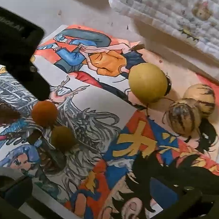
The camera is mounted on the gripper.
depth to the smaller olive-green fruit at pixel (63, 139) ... 8 inches.
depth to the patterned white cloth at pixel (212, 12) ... 9 inches.
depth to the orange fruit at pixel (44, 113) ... 8 inches.
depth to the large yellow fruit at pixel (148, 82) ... 10 inches.
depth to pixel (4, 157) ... 7 inches.
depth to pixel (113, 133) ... 9 inches.
